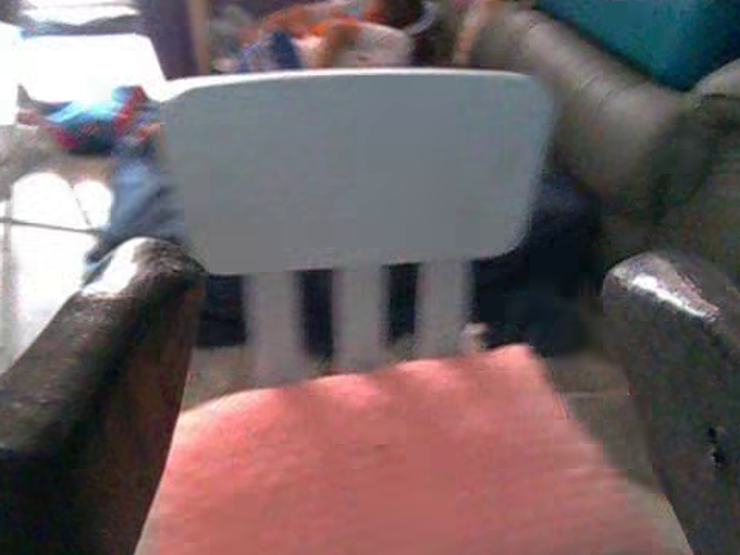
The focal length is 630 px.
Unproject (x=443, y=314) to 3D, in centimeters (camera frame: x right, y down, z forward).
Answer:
(7.3, 3.6, 62.1)

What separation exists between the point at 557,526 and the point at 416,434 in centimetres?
13.1

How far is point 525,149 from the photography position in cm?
55.4

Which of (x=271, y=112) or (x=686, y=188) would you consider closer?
(x=271, y=112)

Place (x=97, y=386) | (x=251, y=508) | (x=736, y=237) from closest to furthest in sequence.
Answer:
(x=97, y=386), (x=251, y=508), (x=736, y=237)

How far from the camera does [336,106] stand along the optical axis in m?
0.505

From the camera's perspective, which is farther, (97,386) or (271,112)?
(271,112)

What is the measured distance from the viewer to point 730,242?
0.878 meters

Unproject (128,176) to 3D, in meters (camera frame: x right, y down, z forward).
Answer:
(-0.422, -0.177, 1.070)

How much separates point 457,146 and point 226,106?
0.199 metres

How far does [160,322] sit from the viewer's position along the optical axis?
0.081 metres

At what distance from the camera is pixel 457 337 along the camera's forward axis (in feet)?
2.078

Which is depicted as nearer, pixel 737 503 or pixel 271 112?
pixel 737 503

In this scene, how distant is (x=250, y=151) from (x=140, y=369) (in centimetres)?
45.4

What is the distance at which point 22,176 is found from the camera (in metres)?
0.828

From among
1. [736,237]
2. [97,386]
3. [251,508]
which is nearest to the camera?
[97,386]

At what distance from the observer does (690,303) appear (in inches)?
3.16

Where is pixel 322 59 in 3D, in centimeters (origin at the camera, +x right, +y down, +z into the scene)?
(-9.2, -42.1, 117.5)

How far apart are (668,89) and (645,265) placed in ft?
3.237

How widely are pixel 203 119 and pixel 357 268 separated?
19.1 centimetres

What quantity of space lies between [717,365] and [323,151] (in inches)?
18.40

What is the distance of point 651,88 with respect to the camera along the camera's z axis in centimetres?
96.4

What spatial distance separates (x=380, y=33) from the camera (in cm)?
120.5
